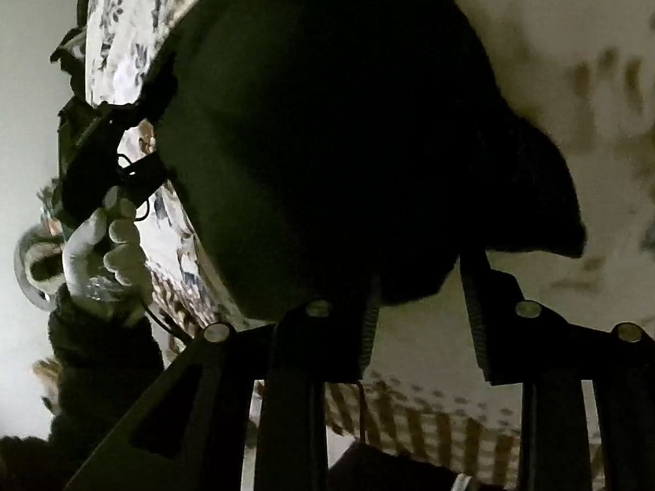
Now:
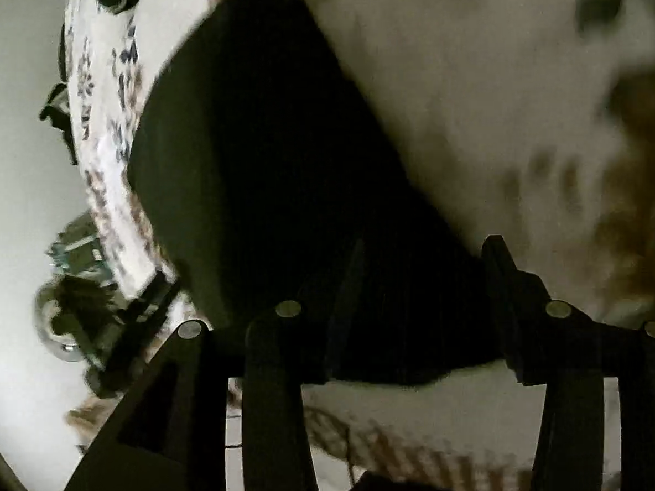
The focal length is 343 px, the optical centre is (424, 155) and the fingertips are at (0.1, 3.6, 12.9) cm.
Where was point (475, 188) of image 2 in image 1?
[548, 75]
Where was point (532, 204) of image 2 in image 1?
[599, 96]
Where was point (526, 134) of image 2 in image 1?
[595, 33]
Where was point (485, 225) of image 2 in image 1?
[555, 111]
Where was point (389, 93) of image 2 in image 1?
out of view
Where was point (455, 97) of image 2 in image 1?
out of view
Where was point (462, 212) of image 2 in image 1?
[533, 100]
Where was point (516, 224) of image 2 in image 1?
[584, 114]
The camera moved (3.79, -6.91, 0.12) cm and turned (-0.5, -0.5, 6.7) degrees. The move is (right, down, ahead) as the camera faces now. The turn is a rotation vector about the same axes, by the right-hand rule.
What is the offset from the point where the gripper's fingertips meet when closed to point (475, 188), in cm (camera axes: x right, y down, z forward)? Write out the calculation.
In image 1: (548, 75)
Lens distortion: small
Without the rotation = (548, 75) rotated by (0.5, 0.5, -6.7) degrees = (541, 57)
Shift in y = 57 − 188 = -131 px
Pixels from centre = 57 − 155 = -98 px
Depth = (focal length × move down − pixels from centre × move ahead) ÷ shift = (343 × (-6.91) − (-98) × 0.12) ÷ (-131) = (-2370.13 − (-11.76)) ÷ (-131) = -2358.37 ÷ (-131) = 18.0 cm
Right of the camera = (x − centre x) × depth ÷ focal length = (475 − 424) × 18.0 ÷ 343 = 2.7 cm
Down from the camera = (y − centre y) × depth ÷ focal length = (188 − 155) × 18.0 ÷ 343 = 1.7 cm
From the fingertips = (right, down, depth) − fingertips = (2.7, 1.7, 18.0) − (0.1, 3.6, 12.9) = (2.6, -1.9, 5.1) cm
Between the fingers? no
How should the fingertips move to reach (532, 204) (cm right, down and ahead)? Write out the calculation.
In image 1: (599, 96)
Lens distortion: too large to triangulate
Depth by eye ≈ 17.0 cm
Right of the camera ≈ 5.6 cm
Down from the camera ≈ 2.5 cm
From the fingertips = (right, down, depth) − fingertips = (5.6, 2.5, 17.0) − (0.1, 3.6, 12.9) = (5.5, -1.1, 4.1) cm
Between the fingers? no
